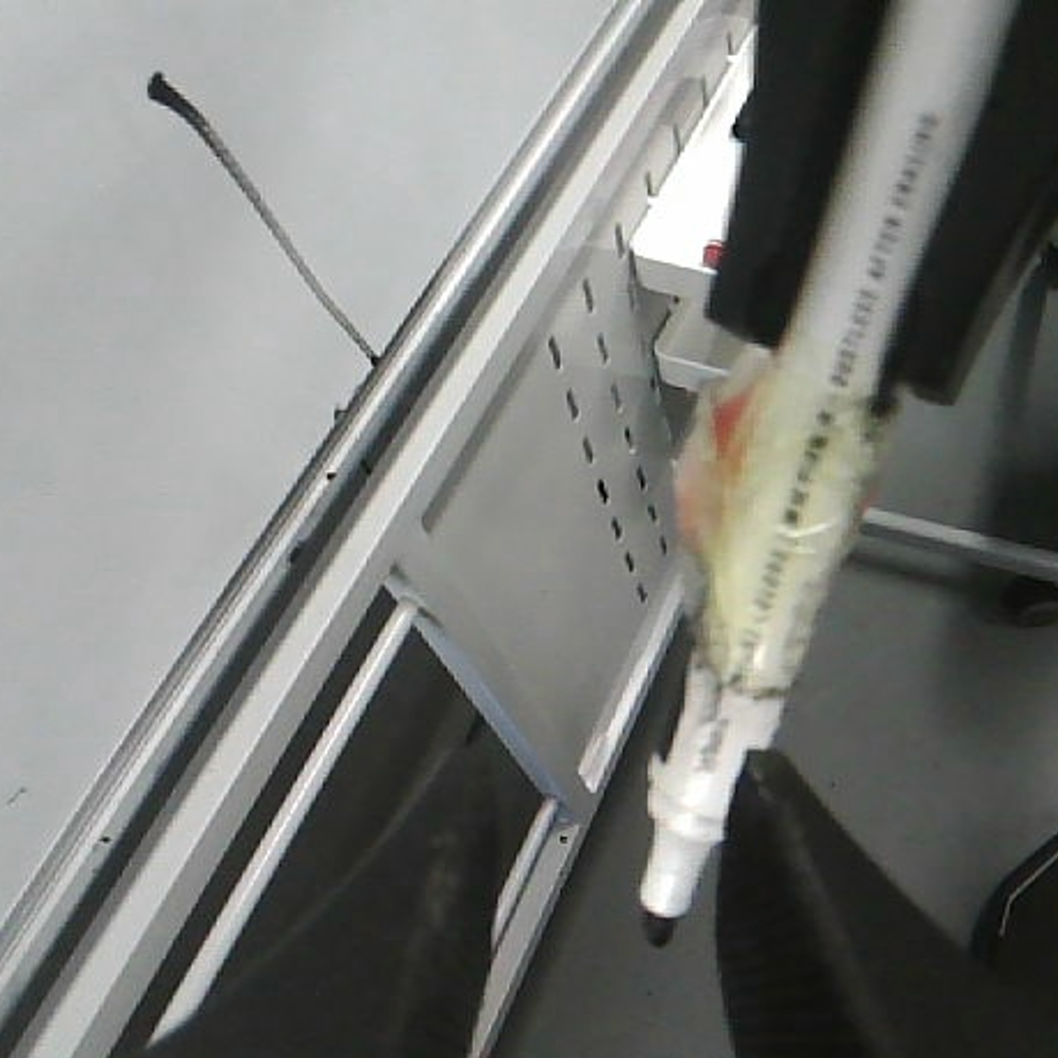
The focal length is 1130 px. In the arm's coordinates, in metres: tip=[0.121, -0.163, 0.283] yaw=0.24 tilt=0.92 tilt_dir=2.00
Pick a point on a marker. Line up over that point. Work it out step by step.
Marker: at (796, 462)
Where the gripper would land: (682, 930)
Error right in the image ≈ 0.023 m
Error up in the image ≈ 0.016 m
Image right, in the arm's axes = (cos(yaw), sin(yaw)) = (cos(0.24), sin(0.24)) = (0.971, 0.238)
Image up, in the arm's axes = (-sin(yaw), cos(yaw)) = (-0.238, 0.971)
Move = error right × image right + error up × image up = 0.023 × (0.971, 0.238) + 0.016 × (-0.238, 0.971) = (0.019, 0.021) m
Goal = tip + move = (0.121, -0.163) + (0.019, 0.021) = (0.140, -0.142) m
Distance to move = √(0.019² + 0.021²) = 0.028 m
Lined up before moving (within 0.02 m)? 0.028 ≥ 0.02, so no
